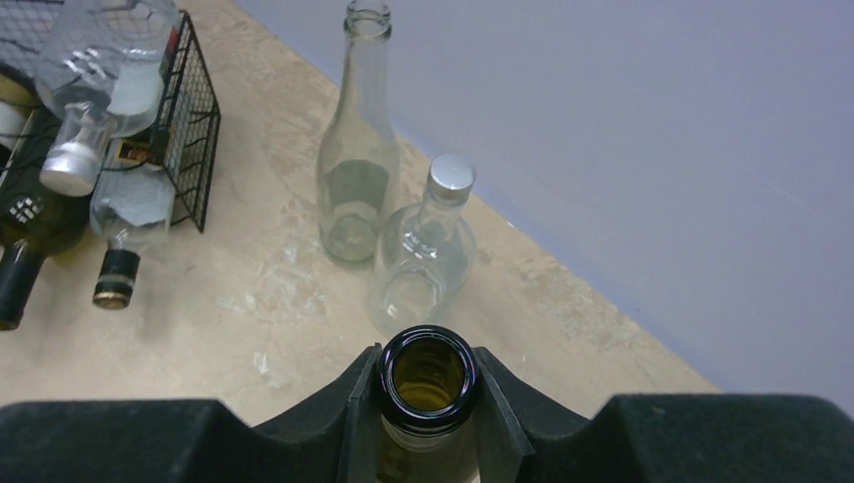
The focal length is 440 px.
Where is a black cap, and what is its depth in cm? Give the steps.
Pixel: (117, 279)
Edge pixels: (109, 309), (123, 250)
Span in the image = √((123 − 109)² + (309 − 250)²) = 61 px
Physical span ≈ 5.6 cm
Distance = focal length × physical span / span in the image = 440 × 5.6 / 61 = 40.4 cm
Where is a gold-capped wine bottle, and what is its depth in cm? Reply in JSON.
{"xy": [425, 374], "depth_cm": 12.9}
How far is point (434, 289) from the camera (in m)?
0.398
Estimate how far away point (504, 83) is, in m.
0.491
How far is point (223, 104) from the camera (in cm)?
61.5
